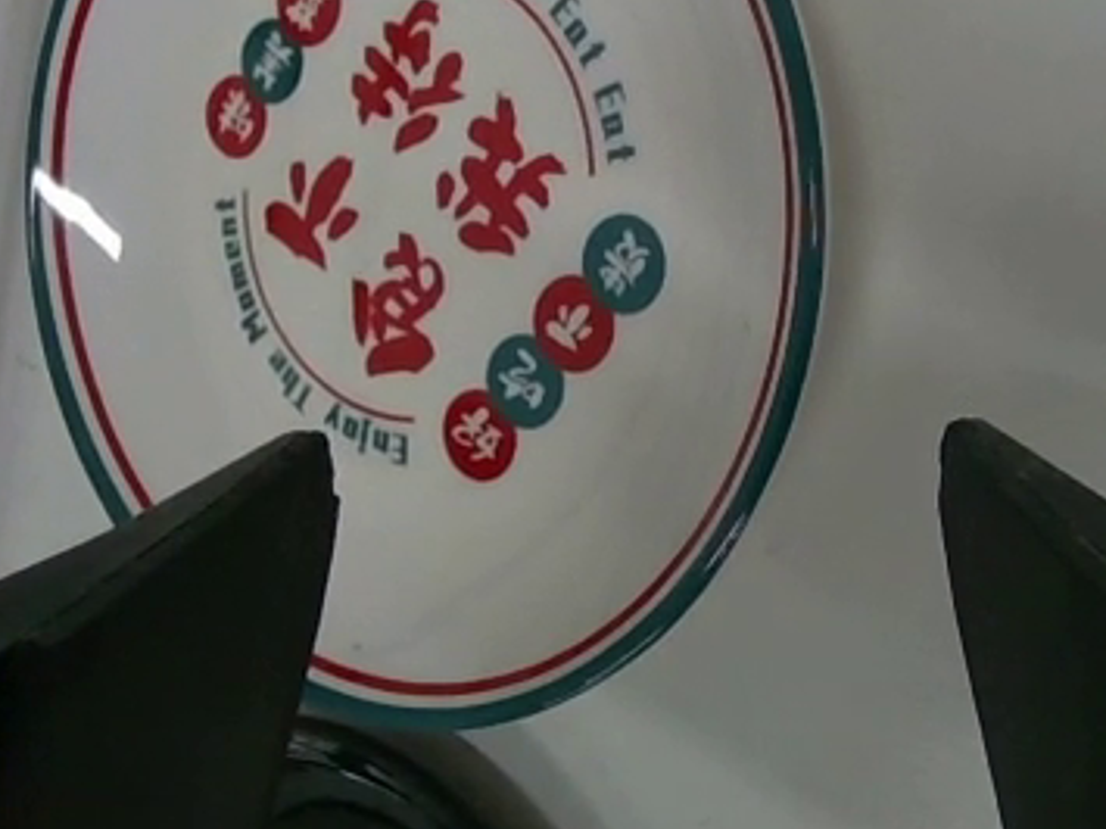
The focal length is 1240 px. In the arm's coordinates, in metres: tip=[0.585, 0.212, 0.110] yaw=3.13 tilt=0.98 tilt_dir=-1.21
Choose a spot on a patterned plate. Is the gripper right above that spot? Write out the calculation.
Patterned plate: at (428, 160)
Where the gripper would land: (846, 406)
Offset right in the image ≈ -0.090 m
Offset up in the image ≈ 0.048 m
Image right, in the arm's axes = (cos(yaw), sin(yaw)) = (cos(3.13), sin(3.13)) = (-1.000, 0.012)
Image up, in the arm's axes = (-sin(yaw), cos(yaw)) = (-0.012, -1.000)
Move = offset right · image right + offset up · image up = -0.090 · (-1.000, 0.012) + 0.048 · (-0.012, -1.000) = (0.089, -0.049) m
Goal = tip + move = (0.585, 0.212) + (0.089, -0.049) = (0.674, 0.163) m
Distance to move = √(0.089² + (-0.049)²) = 0.102 m
Lined up (within 0.02 m)? 0.102 ≥ 0.02, so no
